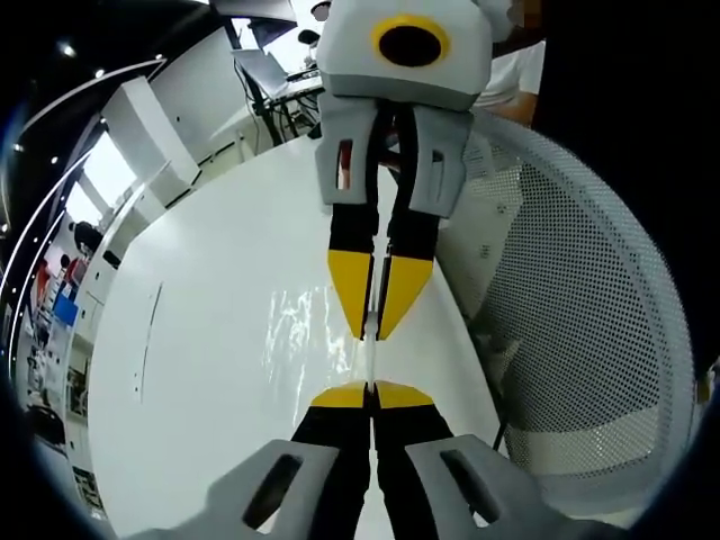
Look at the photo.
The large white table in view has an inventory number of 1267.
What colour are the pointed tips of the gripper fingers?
Yellow
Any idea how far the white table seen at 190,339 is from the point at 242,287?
13.5 cm
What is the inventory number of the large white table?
The inventory number of the large white table is 1267.
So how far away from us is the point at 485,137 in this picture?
20.8 cm
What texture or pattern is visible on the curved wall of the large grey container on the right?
A mesh of small holes
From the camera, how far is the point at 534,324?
17.9 cm
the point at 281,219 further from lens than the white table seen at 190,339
yes
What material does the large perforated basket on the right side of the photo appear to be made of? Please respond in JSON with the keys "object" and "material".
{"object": "perforated basket", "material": "metal mesh"}
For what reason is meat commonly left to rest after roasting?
Meat is rested after roasting so that it retains more of its juices when it is carved.
